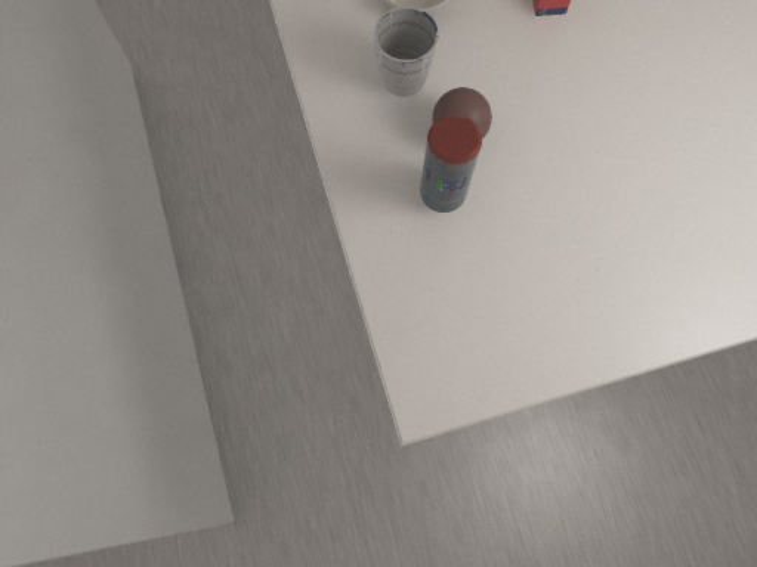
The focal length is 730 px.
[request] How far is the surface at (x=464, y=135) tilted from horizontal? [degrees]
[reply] around 0 degrees
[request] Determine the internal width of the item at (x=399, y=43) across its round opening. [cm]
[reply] around 6.5 centimeters
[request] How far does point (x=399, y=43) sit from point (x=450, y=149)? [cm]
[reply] around 22.3 centimeters
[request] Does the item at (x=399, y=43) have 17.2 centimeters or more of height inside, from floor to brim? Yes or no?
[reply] no
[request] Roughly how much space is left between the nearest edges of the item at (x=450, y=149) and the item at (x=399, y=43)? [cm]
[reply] around 9.4 centimeters
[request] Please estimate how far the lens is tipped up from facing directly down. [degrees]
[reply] around 16 degrees
